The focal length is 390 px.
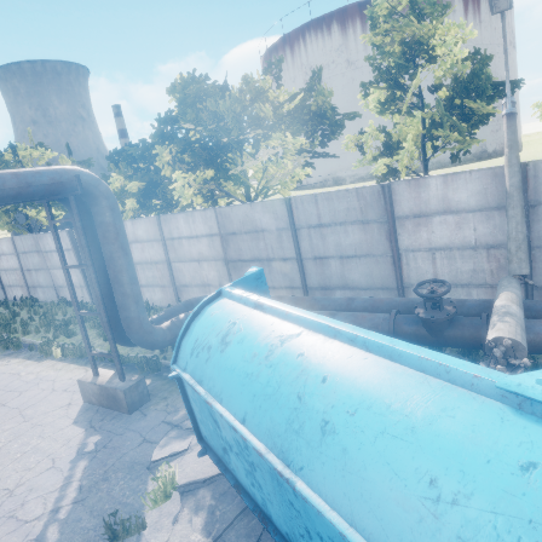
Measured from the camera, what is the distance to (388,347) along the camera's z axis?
3430 mm

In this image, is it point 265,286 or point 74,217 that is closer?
point 265,286

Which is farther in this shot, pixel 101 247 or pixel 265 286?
pixel 101 247

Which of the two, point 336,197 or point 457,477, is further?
point 336,197

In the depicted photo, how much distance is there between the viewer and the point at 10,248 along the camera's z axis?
70.4 feet

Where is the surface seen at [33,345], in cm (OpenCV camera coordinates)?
(-834, 257, 1393)

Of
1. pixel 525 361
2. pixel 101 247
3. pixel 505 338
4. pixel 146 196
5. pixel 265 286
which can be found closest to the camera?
pixel 525 361

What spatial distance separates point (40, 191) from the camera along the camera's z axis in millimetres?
7242

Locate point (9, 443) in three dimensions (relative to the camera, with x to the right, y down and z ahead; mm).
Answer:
(-5478, 3578, 8439)

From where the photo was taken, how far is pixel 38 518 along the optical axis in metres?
6.24

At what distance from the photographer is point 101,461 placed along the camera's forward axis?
23.9ft

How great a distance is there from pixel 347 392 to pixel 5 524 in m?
6.25

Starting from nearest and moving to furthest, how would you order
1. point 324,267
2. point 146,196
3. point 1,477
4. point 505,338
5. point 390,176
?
point 505,338 → point 1,477 → point 324,267 → point 390,176 → point 146,196

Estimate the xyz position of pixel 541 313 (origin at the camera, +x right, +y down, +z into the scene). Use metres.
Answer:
(4.92, 0.76, 7.02)

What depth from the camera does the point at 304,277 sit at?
38.8 feet

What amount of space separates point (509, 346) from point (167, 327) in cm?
743

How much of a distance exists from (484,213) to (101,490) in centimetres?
933

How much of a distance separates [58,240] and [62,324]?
300 inches

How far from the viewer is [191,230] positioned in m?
13.9

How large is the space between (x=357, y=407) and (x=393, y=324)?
4.78 metres

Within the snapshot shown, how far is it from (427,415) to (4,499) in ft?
24.4

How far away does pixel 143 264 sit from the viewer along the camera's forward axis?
624 inches

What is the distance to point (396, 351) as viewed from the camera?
3362 millimetres
